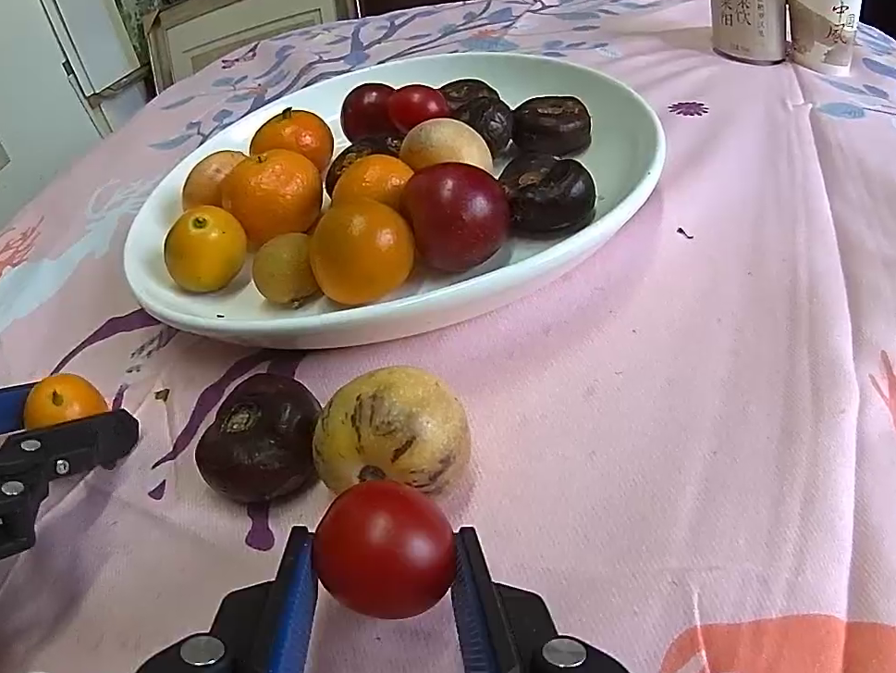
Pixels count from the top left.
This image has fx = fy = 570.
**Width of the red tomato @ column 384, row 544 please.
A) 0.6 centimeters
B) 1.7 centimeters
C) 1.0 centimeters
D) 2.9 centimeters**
D

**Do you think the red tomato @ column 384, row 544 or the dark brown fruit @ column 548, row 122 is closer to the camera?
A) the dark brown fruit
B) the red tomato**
B

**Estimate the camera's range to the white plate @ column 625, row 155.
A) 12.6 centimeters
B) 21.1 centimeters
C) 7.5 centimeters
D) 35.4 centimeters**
B

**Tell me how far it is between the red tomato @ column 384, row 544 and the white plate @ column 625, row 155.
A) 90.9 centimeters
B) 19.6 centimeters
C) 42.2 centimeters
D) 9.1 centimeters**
B

